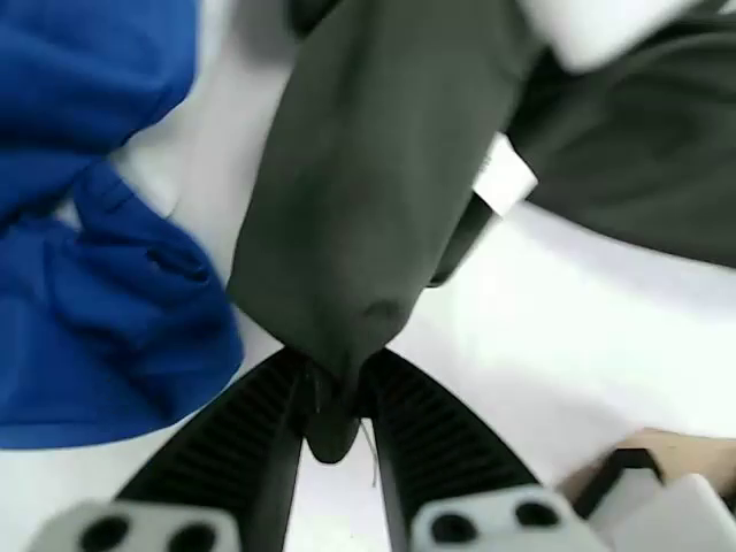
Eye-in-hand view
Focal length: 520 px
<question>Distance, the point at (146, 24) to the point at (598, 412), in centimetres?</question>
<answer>20.8 centimetres</answer>
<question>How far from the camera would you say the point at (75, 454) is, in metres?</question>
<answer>0.246 metres</answer>
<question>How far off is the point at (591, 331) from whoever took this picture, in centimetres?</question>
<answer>19.7 centimetres</answer>
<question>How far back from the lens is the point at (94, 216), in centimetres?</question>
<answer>19.6 centimetres</answer>
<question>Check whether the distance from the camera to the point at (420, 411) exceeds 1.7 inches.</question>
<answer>yep</answer>
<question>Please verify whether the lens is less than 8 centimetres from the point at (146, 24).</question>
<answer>nope</answer>
